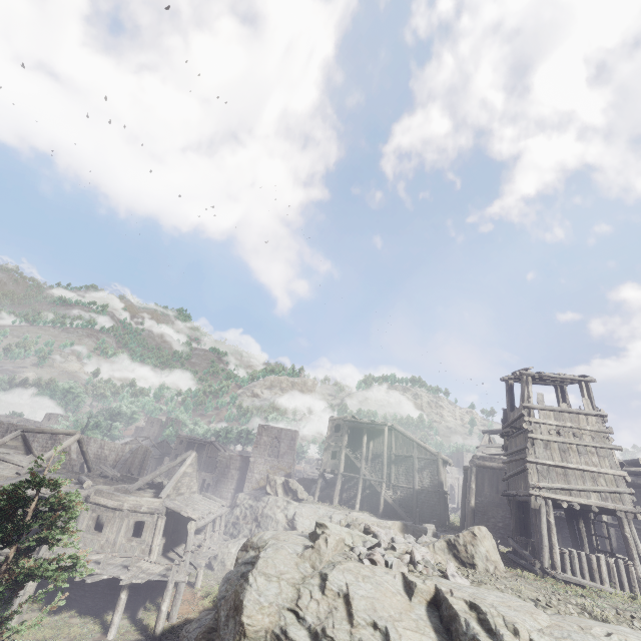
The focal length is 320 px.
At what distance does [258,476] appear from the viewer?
4444 centimetres

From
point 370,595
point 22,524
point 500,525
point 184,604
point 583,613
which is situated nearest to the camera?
point 370,595

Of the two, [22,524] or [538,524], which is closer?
[22,524]

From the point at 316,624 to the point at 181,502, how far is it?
59.8ft

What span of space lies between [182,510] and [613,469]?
22764 millimetres

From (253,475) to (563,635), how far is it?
42910 mm

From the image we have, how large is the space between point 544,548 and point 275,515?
72.7ft

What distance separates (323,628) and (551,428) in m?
12.9

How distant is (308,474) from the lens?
63.8 metres

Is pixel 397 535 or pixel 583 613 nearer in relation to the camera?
pixel 583 613

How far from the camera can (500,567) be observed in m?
12.2

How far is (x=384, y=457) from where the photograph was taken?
106ft

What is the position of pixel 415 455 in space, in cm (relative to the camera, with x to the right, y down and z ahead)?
(980, 1395, 3319)

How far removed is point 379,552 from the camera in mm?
10219

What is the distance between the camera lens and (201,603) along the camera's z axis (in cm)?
2014

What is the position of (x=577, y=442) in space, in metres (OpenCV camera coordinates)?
(11.24, 5.32, 14.02)

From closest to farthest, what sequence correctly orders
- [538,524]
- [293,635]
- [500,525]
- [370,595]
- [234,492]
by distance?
[293,635]
[370,595]
[538,524]
[500,525]
[234,492]

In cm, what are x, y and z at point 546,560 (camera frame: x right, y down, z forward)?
(872, 926, 1238)

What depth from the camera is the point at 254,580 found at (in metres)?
8.64

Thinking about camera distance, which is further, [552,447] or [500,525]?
[500,525]

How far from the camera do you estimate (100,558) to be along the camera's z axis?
712 inches

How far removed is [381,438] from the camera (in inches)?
1403

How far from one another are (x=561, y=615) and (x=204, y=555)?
2181cm
